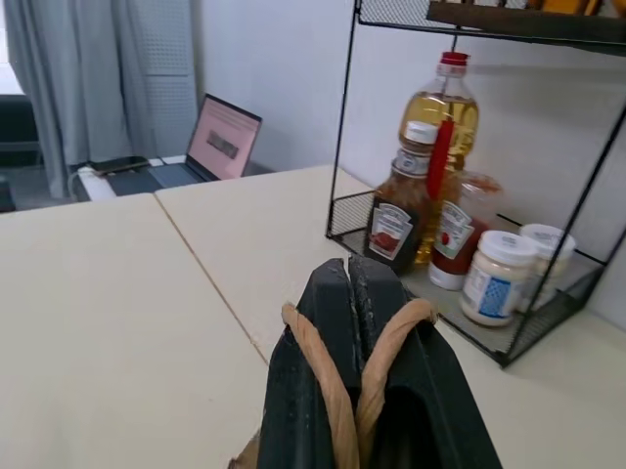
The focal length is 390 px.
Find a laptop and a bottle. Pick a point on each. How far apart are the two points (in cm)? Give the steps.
Laptop: at (227, 129), depth ≈ 114.9 cm
Bottle: at (401, 209), depth ≈ 49.6 cm
Difference in the image plane ≈ 46.0 cm
Depth difference = 114.9 − 49.6 = 65.3 cm
Straight-line distance = √(difference in the image plane² + depth difference²) = √(46.0² + 65.3²) = 79.9 cm
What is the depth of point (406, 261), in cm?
52.0
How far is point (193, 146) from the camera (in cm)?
133.6
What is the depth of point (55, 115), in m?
1.352
